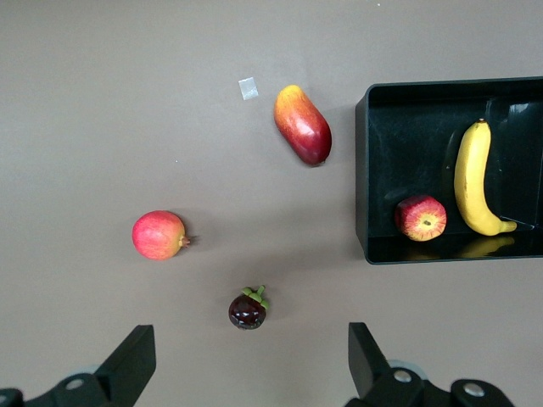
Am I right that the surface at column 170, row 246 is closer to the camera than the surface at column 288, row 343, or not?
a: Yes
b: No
a
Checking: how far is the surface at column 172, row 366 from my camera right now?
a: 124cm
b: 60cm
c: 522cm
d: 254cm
b
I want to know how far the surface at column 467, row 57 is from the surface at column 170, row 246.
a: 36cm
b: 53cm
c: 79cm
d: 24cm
b
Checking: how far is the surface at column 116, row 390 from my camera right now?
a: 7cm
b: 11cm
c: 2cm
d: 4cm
b
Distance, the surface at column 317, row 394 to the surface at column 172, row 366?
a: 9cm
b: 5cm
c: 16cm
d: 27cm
d
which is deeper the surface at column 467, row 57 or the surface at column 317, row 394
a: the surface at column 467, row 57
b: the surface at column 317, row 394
b
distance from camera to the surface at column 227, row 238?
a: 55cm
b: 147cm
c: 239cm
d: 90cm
a
